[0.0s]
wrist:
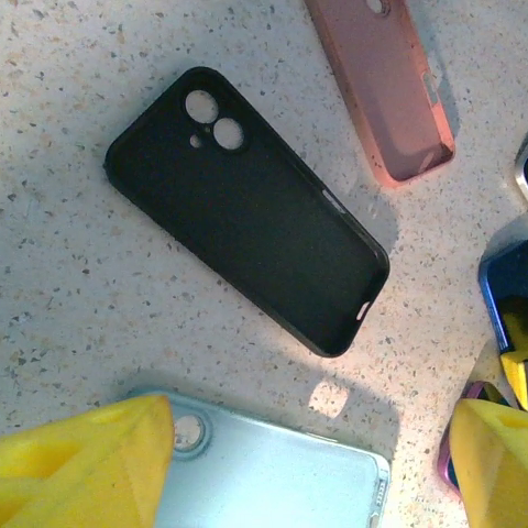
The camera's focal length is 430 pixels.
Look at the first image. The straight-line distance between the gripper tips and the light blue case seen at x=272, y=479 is 13.0 cm.
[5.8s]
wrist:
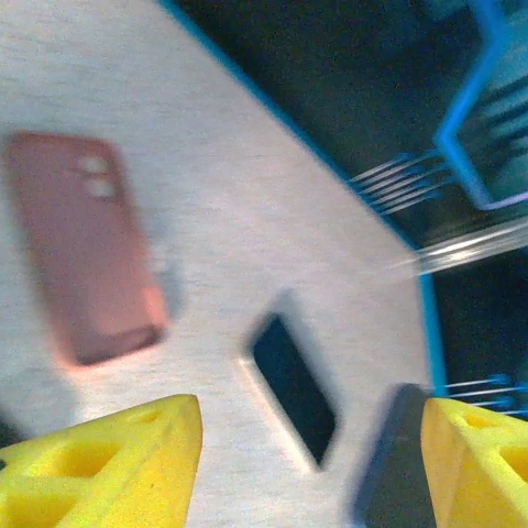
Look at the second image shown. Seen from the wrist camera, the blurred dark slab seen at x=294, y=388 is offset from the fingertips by 1.5 cm left.
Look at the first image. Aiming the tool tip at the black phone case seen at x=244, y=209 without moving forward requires 3.3 cm left and 0.1 cm up.
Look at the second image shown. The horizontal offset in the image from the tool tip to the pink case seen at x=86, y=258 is 14.5 cm left.
